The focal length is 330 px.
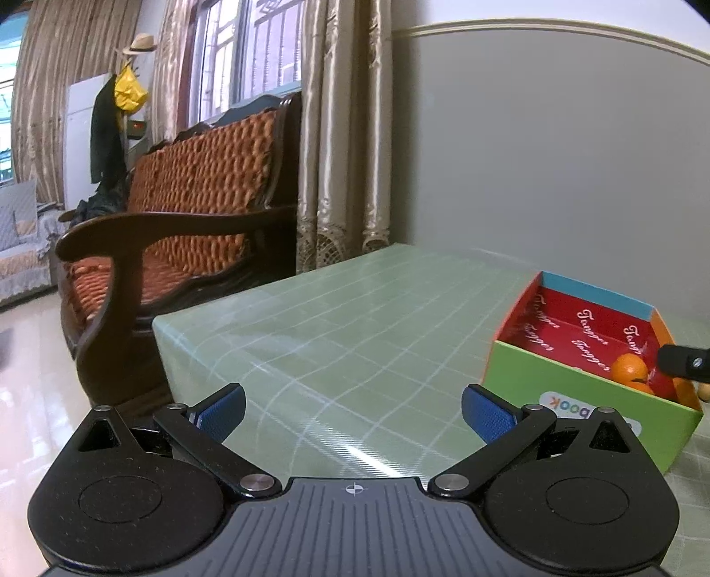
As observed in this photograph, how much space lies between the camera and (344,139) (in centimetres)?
65.6

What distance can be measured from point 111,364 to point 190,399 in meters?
0.392

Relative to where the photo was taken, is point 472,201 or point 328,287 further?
point 472,201

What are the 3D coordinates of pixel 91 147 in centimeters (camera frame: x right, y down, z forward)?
(-170.0, -103.5, 144.6)

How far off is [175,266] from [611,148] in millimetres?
1351

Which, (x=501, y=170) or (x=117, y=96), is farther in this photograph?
(x=117, y=96)

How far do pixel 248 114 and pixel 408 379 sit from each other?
98.8 centimetres

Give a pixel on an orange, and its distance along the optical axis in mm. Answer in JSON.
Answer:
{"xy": [629, 367], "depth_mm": 210}

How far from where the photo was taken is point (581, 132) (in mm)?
456

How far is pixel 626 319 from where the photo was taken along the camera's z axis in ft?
1.005

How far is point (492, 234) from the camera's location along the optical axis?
64.3 cm

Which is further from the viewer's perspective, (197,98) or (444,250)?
(197,98)

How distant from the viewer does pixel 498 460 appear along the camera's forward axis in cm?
6.7

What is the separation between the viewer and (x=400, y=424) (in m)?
0.206

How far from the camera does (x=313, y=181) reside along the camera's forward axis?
694 millimetres

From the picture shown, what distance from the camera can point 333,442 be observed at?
194 mm

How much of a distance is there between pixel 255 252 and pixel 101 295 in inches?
16.33

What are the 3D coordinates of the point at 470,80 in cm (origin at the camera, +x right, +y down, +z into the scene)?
(25.2, -49.0, 56.1)
